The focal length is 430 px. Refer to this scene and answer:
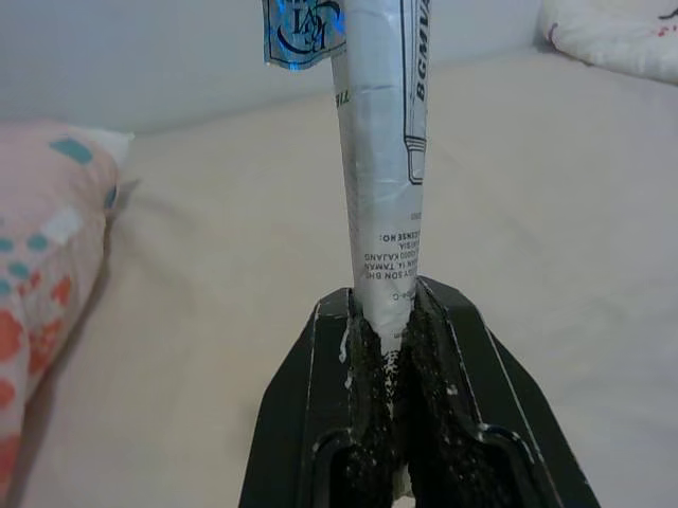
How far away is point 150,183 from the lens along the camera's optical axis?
23.09 inches

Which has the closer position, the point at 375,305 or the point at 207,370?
the point at 375,305

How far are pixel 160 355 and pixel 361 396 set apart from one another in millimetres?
326

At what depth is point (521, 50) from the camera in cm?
85.3

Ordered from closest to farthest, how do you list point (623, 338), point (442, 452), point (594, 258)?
point (442, 452), point (623, 338), point (594, 258)

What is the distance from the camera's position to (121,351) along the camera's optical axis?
358 mm

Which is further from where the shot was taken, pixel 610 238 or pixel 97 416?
pixel 610 238

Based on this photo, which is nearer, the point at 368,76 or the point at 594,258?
the point at 368,76

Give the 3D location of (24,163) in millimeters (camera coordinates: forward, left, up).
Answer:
(383, 281, 85)

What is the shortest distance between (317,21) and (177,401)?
29.9 cm

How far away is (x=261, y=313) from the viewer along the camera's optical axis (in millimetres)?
370

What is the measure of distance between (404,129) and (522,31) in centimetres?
95.7

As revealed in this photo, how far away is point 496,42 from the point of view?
0.85 m

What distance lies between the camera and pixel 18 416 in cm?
27.0

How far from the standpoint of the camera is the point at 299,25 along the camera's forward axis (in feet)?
0.27

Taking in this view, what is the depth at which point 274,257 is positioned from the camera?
1.403 feet

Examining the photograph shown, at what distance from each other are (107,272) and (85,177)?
99mm

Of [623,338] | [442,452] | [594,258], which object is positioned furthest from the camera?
[594,258]

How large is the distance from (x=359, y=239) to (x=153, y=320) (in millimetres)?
350

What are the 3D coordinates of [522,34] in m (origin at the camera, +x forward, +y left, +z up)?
(0.856, -0.359, 0.447)

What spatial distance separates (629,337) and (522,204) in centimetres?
18.3

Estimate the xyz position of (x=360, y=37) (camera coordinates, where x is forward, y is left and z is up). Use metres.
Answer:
(0.068, -0.003, 0.035)

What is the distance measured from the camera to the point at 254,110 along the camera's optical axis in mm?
800
